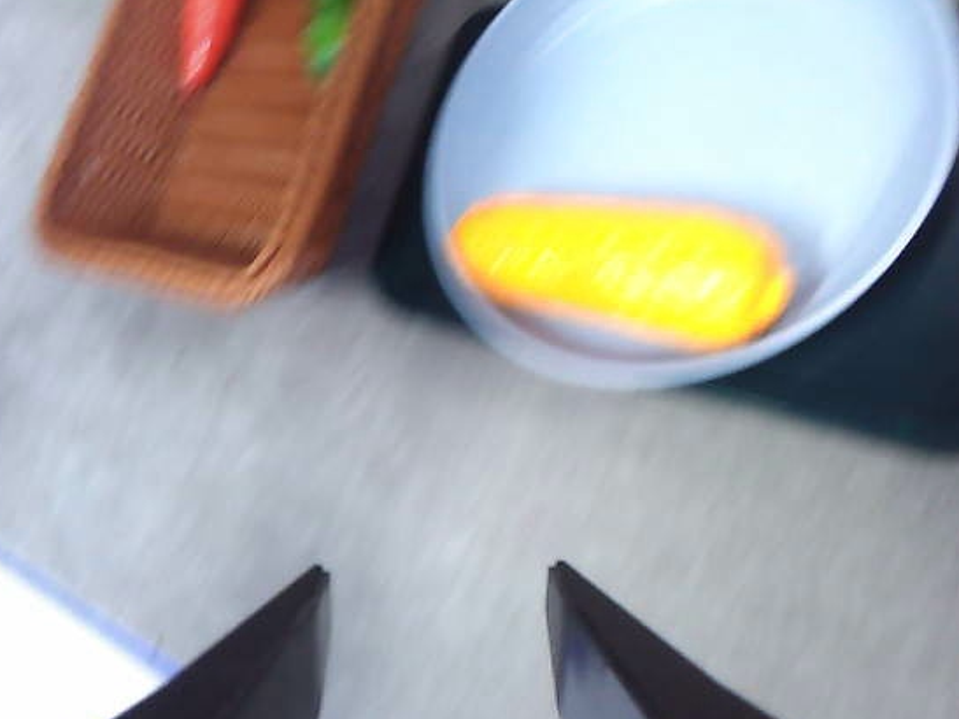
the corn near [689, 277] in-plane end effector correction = 8.6 centimeters to the right, 1.3 centimeters up
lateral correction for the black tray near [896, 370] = 15.6 centimeters to the right
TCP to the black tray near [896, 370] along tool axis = 15.2 centimeters
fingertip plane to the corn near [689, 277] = 16.3 centimeters
